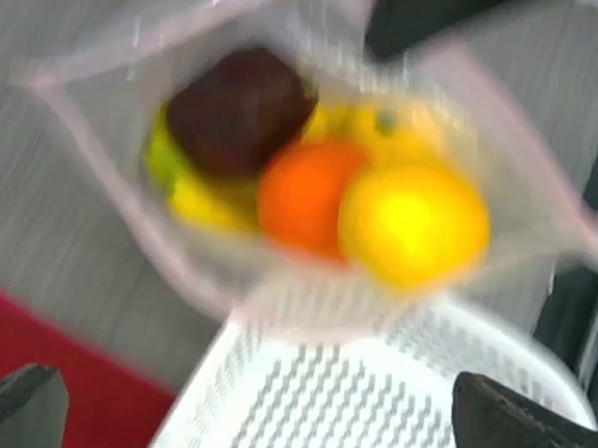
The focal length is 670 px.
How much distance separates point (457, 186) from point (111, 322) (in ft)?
0.92

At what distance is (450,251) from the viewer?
27.1 centimetres

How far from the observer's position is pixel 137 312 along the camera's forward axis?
0.47 metres

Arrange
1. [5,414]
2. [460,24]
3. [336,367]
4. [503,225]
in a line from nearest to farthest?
[5,414] → [460,24] → [503,225] → [336,367]

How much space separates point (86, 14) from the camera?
1.767 ft

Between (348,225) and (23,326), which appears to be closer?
(348,225)

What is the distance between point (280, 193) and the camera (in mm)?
360

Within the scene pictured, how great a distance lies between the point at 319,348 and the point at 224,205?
143 millimetres

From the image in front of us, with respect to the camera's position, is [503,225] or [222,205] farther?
[222,205]

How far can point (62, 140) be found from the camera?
50.2cm

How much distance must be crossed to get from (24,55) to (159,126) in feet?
0.66

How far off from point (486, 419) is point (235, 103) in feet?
0.88

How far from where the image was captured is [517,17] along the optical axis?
58.9cm

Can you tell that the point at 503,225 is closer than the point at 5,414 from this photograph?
No

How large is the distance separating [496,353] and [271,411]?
155 mm

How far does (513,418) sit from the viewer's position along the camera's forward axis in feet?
0.36

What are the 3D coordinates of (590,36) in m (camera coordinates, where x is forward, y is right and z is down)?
(0.592, 0.245, -0.157)

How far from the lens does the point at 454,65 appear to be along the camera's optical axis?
24.6 cm

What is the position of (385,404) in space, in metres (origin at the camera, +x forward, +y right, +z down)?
(0.464, 0.061, 0.127)

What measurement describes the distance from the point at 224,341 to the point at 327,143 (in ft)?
0.41

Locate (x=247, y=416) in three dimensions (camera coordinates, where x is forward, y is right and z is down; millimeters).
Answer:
(448, -35, 132)

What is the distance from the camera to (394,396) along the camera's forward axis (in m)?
0.47

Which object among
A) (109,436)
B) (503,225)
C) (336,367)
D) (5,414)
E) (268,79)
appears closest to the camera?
(5,414)
